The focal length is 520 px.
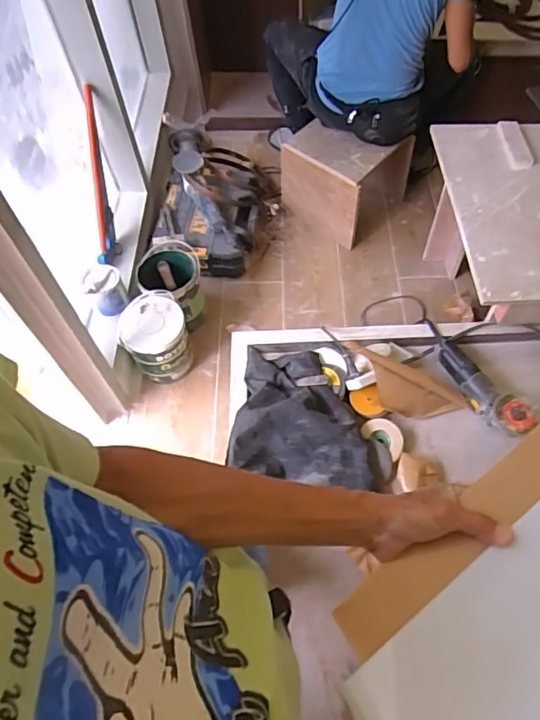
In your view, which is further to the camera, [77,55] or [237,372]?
[77,55]

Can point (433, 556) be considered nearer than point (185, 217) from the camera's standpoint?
Yes

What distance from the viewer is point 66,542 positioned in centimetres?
27.2

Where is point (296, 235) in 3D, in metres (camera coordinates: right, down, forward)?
(0.107, -0.486, 1.970)

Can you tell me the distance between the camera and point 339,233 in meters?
1.840

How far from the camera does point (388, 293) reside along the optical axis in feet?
5.831

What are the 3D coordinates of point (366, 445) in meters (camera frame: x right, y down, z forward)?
(0.202, 0.171, 1.080)

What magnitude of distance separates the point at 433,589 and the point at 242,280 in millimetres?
1482

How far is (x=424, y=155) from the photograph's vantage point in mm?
2054

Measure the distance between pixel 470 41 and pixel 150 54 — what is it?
1292mm

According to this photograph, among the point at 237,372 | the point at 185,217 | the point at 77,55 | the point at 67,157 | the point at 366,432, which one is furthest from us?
the point at 185,217

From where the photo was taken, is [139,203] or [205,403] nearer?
[205,403]

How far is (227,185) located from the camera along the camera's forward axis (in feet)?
6.138

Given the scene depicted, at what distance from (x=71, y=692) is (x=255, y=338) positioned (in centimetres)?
100.0

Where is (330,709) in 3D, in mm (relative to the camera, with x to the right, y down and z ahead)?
(108, 575, 938)

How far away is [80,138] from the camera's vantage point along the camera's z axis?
1.584 metres

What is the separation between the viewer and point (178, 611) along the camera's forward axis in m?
0.377

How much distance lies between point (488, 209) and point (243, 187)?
37.25 inches

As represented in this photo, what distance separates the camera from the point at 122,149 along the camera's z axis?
173.1 cm

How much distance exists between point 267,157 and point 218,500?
192.8 cm

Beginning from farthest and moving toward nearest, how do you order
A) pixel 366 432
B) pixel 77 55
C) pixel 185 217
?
pixel 185 217
pixel 77 55
pixel 366 432

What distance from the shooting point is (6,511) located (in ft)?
0.812

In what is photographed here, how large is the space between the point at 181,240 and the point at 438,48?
1.200m
